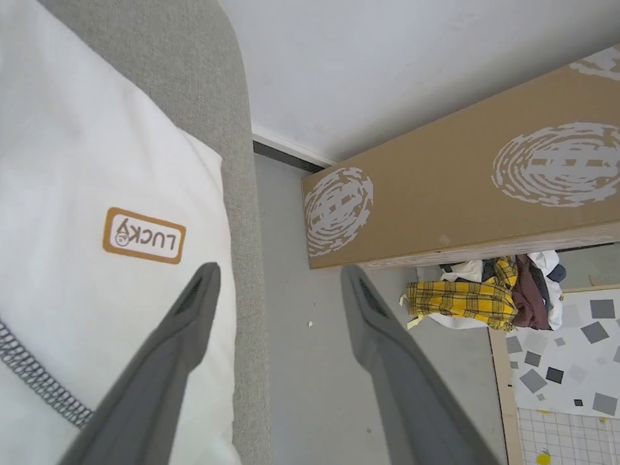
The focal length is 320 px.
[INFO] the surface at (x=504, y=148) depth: 22 inches.
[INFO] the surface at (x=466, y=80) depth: 23 inches.
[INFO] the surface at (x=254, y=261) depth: 10 inches.
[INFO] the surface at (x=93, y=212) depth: 5 inches.
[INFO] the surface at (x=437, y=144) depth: 25 inches.
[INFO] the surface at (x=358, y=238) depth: 28 inches.
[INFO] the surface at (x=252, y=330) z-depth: 10 inches.
